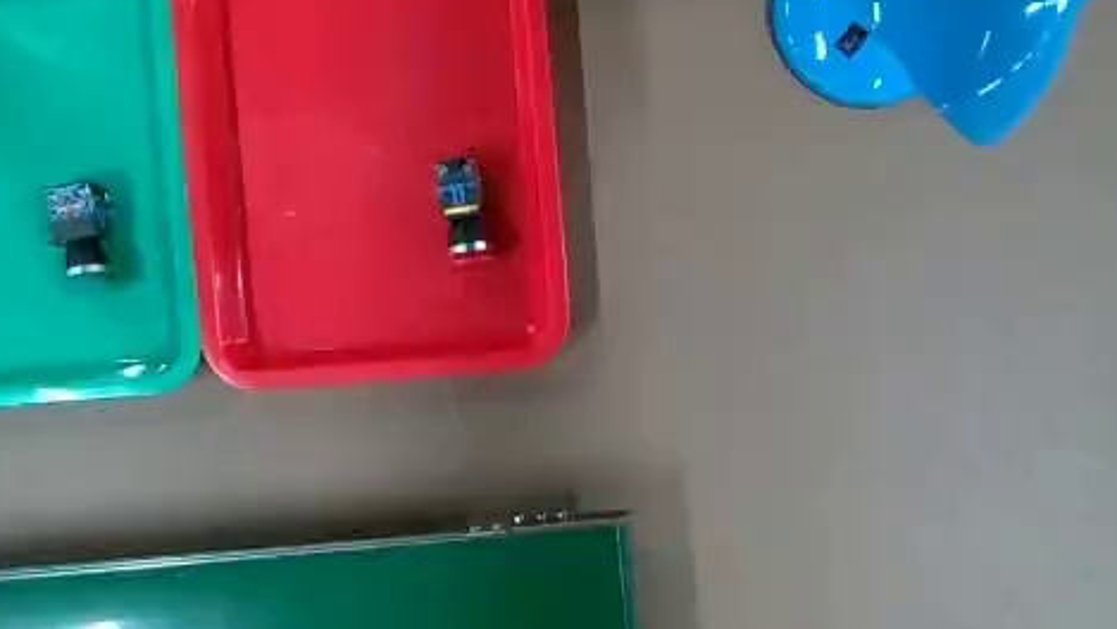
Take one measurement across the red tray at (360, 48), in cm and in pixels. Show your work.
Actual size: about 26.2 cm
Edges: (186, 158), (554, 128)
Size in the image = sqrt((554 - 186)^2 + (158 - 128)^2) = 369 px
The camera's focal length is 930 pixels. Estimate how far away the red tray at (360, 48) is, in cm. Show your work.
Depth = focal length * actual size / size in the image = 930 * 26.2 / 369 = 66.0 cm
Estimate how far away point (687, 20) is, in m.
0.672
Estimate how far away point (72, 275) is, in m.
0.656
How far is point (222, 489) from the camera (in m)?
0.690
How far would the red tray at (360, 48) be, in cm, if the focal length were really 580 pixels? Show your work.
Depth = focal length * actual size / size in the image = 580 * 26.2 / 369 = 41.2 cm
